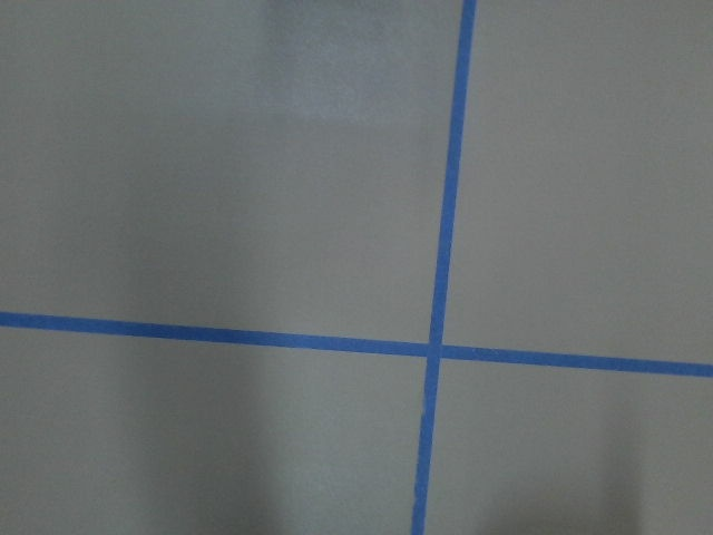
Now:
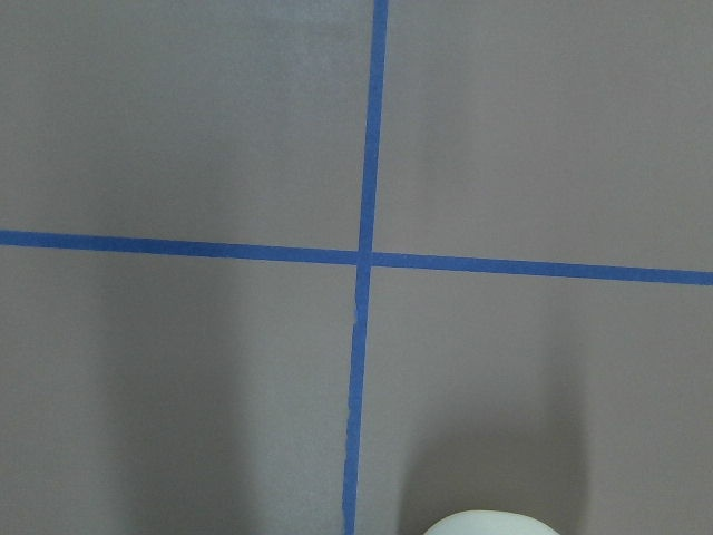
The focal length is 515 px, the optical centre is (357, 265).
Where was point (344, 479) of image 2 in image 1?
out of view
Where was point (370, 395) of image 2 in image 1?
[435, 483]
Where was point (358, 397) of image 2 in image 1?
[424, 485]
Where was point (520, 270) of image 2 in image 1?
[583, 364]
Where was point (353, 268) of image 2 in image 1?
[423, 359]
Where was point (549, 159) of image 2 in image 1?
[613, 258]
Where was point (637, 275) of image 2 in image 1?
[695, 371]
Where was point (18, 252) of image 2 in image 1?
[104, 339]
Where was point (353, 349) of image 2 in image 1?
[421, 438]
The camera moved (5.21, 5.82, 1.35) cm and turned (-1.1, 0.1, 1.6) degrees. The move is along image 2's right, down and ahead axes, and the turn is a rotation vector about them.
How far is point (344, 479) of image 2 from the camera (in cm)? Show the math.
In image 1: out of view, so can't triangulate
Depth by eye ~ 37.0 cm
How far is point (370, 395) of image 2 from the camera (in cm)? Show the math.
In image 1: (435, 483)
Lens distortion: small
Corrected for the turn = (435, 483) rotated by (1.1, -0.1, -1.6) degrees = (439, 469)
Disparity in y = 469 - 395 = 74 px
Pixels from centre = 469 - 265 = 204 px
Depth = (focal length * move down - pixels from centre * move ahead) / disparity = (515 * 5.82 - 204 * 1.35) / 74 = (2997.3 - 275.4) / 74 = 2721.9 / 74 = 36.8 cm
